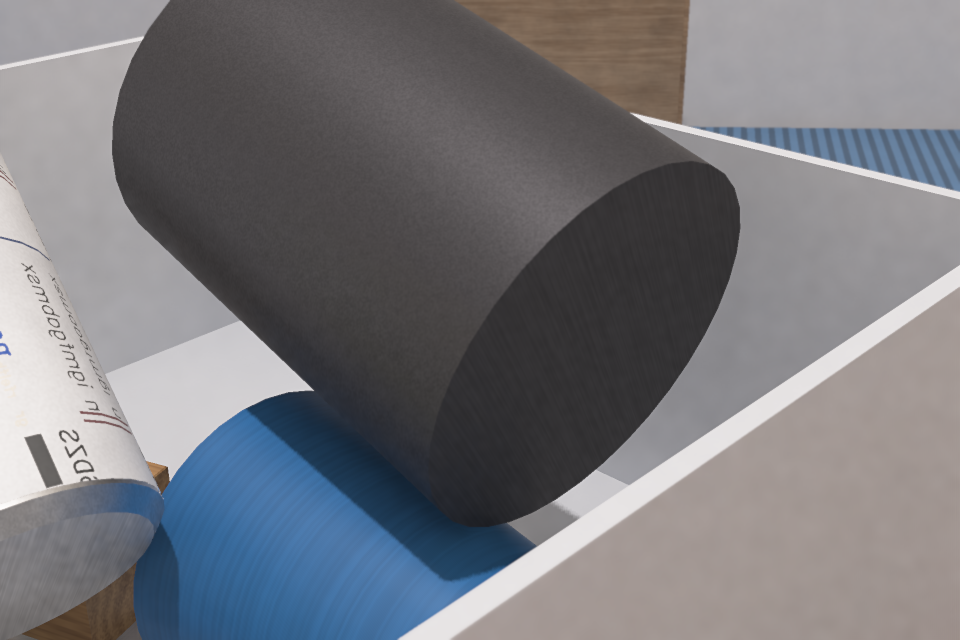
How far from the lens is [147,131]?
27.1cm

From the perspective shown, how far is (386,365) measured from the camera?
23.2cm

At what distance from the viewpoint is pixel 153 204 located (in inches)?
10.98

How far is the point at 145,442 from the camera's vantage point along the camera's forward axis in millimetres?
424

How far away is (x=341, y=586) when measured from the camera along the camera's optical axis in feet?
0.83

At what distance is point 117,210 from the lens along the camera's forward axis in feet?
1.48

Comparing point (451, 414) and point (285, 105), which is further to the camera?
point (285, 105)

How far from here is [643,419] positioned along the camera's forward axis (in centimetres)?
29.1

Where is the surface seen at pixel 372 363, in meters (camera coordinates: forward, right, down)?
(0.235, -0.020, 0.008)

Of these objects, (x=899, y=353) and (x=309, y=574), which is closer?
(x=899, y=353)

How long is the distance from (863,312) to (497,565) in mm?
126

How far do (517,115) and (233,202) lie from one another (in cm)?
6.1

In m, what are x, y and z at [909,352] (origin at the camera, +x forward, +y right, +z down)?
(0.241, 0.081, 0.006)

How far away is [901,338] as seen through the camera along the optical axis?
0.24 metres

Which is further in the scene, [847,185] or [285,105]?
[847,185]

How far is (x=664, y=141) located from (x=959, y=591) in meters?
0.15

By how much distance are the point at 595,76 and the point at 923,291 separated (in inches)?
70.55
